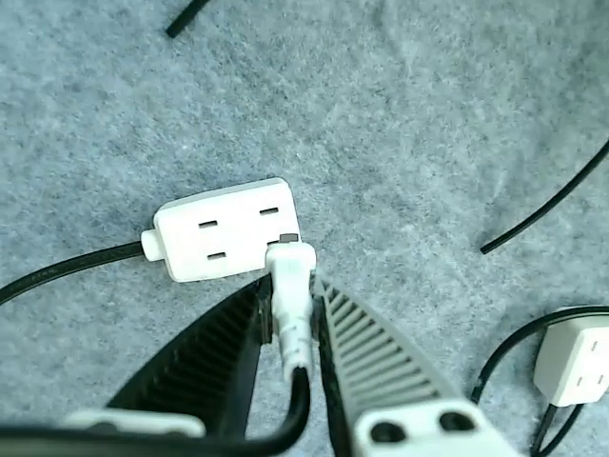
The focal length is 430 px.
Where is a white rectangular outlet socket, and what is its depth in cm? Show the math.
Location: (224, 230)
Edges: (142, 249), (296, 217)
Size in pixels = √((296 - 142)² + (249 - 217)²) = 157 px
True size ≈ 5.7 cm
Distance = focal length × true size / size in pixels = 430 × 5.7 / 157 = 15.6 cm
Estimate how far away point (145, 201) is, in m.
0.16
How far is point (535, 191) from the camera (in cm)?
18.8
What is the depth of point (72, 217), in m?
0.16
